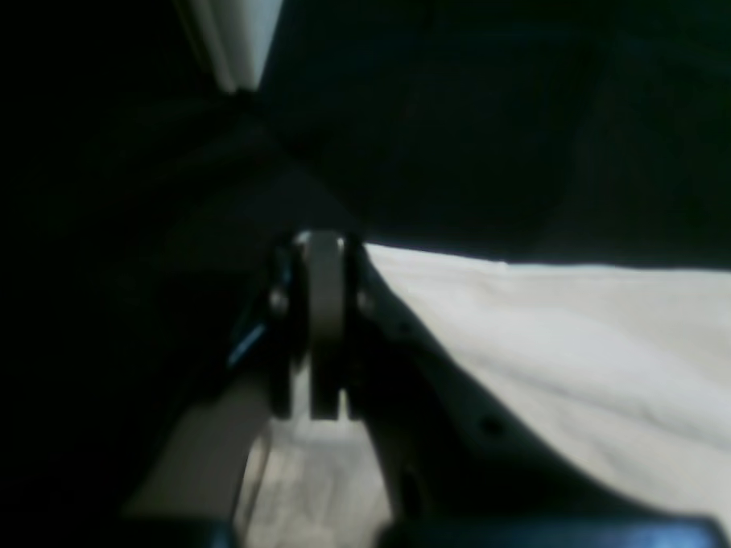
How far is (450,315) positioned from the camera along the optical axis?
0.24 m

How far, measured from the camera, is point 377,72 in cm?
24.4

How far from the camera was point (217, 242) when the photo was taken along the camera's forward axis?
0.23m

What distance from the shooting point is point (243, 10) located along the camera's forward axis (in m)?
0.17

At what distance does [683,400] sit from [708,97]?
16.6cm

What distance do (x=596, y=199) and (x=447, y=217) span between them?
8.1 centimetres

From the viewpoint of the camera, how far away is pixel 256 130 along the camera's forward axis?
0.24 meters

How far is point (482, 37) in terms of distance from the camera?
0.25 meters

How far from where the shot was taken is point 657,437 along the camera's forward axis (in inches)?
9.86

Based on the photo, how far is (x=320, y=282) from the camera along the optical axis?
0.10 m

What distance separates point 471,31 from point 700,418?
244 mm

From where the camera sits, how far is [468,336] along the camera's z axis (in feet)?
0.80

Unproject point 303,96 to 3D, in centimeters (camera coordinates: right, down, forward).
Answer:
(-3.5, -9.8, 24.0)

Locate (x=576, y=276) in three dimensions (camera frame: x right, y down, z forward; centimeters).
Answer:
(11.2, 0.1, 25.0)

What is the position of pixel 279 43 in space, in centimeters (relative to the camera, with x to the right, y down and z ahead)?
(-4.8, -12.7, 24.0)

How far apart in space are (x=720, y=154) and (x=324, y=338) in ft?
0.90

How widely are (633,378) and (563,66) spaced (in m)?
0.17

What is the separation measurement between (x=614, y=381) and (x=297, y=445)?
173 millimetres
